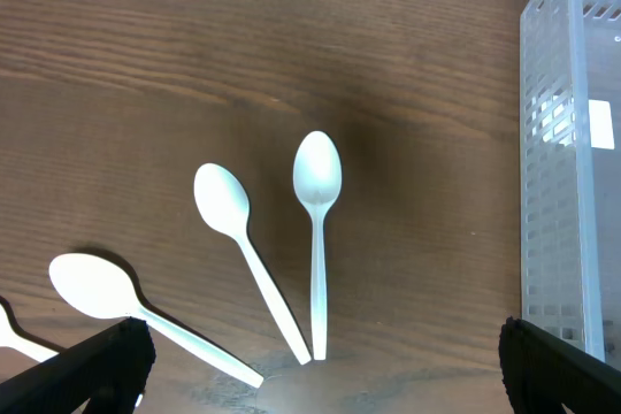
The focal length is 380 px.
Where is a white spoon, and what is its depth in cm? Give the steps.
Location: (92, 282)
Edges: (51, 264), (228, 353)
Apparent size = sqrt((228 - 51)^2 + (353 - 264)^2) = 198 px
Real size ≈ 14.3 cm
Depth = focal length * real size / apparent size = 380 * 14.3 / 198 = 27.4 cm
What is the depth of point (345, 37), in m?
0.332
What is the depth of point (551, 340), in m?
0.077
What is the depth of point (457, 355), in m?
0.267
